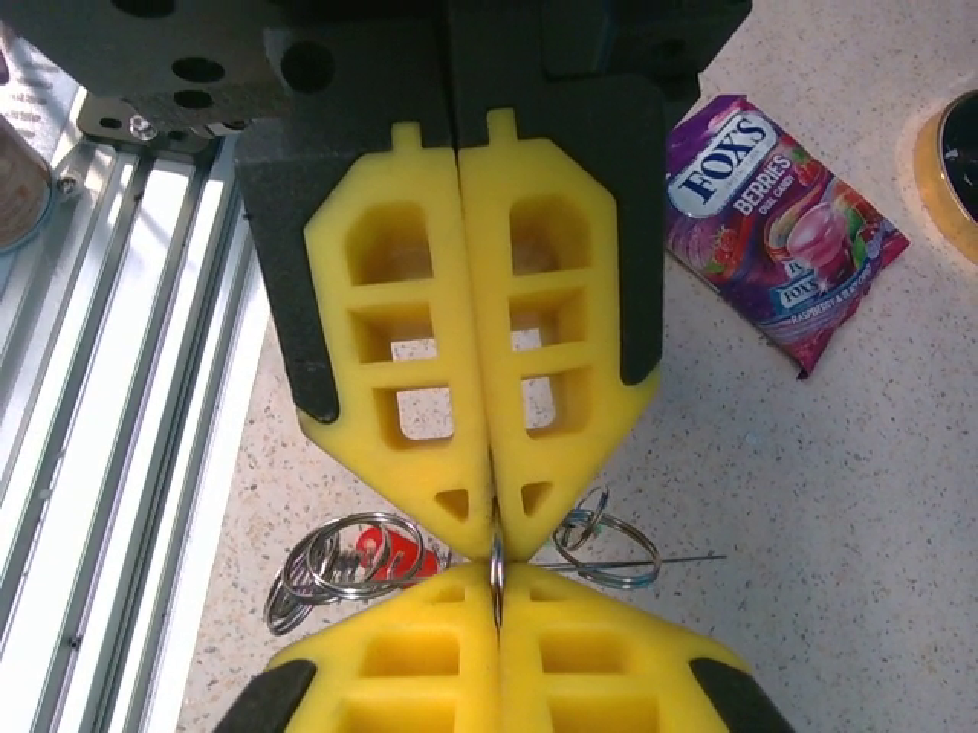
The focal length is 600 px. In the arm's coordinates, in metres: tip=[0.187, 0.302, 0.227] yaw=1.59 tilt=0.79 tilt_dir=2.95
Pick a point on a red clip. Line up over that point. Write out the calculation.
Red clip: at (385, 542)
Going straight down, the gripper lands at: (407, 573)
Error right in the image ≈ -0.011 m
Error up in the image ≈ 0.014 m
Image right, in the arm's axes = (cos(yaw), sin(yaw)) = (cos(1.59), sin(1.59)) = (-0.019, 1.000)
Image up, in the arm's axes = (-sin(yaw), cos(yaw)) = (-1.000, -0.019)
Move = error right · image right + error up · image up = -0.011 · (-0.019, 1.000) + 0.014 · (-1.000, -0.019) = (-0.014, -0.011) m
Target = tip + move = (0.187, 0.302) + (-0.014, -0.011) = (0.173, 0.291) m
Length of the move = √((-0.014)² + (-0.011)²) = 0.018 m
Lined up before the move (within 0.02 m)? 0.018 < 0.02, so yes
